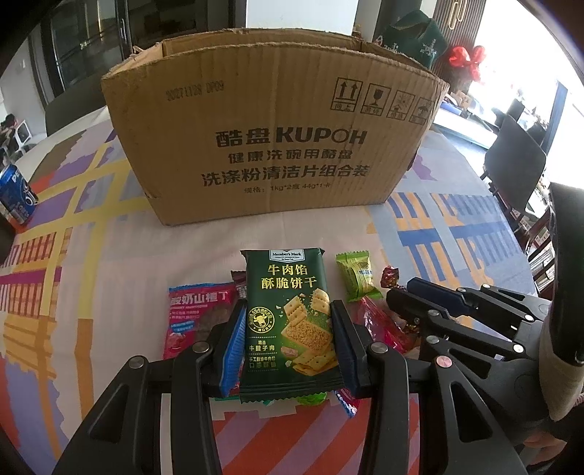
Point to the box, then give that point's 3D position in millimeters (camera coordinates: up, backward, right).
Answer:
(270, 146), at (68, -139, -12)

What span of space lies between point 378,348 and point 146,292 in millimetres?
177

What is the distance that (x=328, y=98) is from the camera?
0.111 metres

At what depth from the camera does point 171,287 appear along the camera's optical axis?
16.5 centimetres

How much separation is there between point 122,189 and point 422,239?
0.358 m

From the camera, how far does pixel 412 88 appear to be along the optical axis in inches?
4.08

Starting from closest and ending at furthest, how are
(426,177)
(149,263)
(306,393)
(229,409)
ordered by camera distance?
(306,393) < (229,409) < (149,263) < (426,177)

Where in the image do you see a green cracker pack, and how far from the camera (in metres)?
[290, 322], 0.108 metres

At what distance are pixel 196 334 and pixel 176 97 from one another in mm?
144

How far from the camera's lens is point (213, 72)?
0.084m

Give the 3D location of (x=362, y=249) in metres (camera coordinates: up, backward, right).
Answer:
(-0.001, -0.199, 0.067)

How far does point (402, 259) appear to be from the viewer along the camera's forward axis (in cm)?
19.8

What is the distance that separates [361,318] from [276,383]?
84 mm

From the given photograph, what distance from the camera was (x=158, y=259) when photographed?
0.578 feet

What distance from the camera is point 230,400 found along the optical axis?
0.128 m

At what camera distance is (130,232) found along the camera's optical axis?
187mm

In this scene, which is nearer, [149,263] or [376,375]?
[376,375]

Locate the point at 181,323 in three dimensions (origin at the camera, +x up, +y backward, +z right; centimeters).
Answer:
(-5.1, -13.3, -7.3)

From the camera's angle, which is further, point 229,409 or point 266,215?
point 266,215
